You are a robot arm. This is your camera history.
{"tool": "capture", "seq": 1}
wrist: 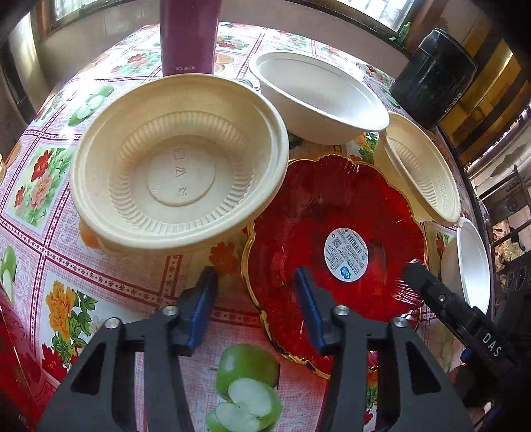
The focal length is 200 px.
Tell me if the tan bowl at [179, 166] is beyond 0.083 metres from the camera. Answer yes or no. yes
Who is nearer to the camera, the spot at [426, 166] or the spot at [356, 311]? spot at [356, 311]
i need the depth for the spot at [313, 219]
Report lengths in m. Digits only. 0.156
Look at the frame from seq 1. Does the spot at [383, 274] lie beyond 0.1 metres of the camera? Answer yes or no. yes
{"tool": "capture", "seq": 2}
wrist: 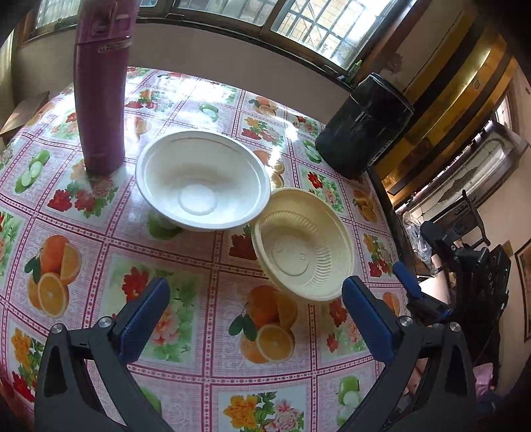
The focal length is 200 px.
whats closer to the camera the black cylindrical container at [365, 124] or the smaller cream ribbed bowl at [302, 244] smaller cream ribbed bowl
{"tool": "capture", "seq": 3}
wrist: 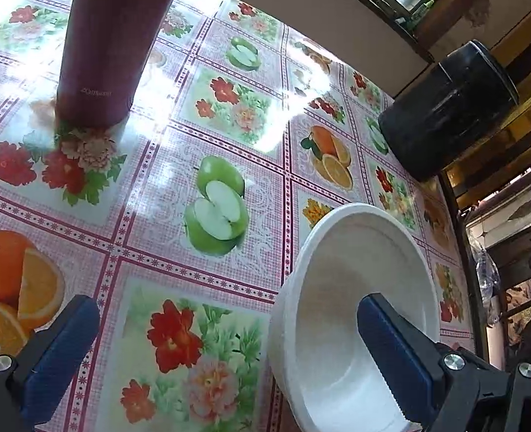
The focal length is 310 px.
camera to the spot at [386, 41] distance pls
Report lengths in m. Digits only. 1.079
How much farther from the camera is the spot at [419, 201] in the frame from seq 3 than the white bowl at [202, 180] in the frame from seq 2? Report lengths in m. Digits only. 0.186
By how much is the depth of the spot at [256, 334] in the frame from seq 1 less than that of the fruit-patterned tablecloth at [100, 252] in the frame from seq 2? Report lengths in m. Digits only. 0.051
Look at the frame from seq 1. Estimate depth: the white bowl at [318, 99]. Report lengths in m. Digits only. 0.221
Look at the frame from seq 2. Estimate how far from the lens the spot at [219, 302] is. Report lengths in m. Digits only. 0.196
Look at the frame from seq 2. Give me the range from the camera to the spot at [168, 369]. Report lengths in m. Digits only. 0.138
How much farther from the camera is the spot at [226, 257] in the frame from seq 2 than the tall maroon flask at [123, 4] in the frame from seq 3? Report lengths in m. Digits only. 0.102
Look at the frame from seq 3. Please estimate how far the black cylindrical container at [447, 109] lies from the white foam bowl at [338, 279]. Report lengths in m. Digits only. 0.366
